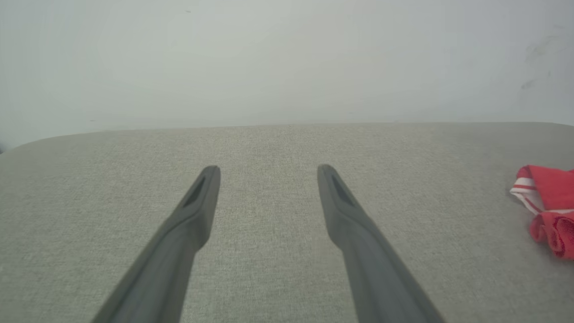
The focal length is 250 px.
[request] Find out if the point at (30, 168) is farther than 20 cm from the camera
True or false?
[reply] True.
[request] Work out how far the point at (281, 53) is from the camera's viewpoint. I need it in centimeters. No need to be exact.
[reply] About 53 cm.
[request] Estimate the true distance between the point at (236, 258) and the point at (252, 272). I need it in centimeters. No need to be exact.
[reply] About 2 cm.
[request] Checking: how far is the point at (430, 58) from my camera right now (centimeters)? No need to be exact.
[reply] About 57 cm.
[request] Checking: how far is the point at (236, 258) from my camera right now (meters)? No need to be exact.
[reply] About 0.20 m.
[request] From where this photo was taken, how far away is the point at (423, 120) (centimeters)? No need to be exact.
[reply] About 66 cm.
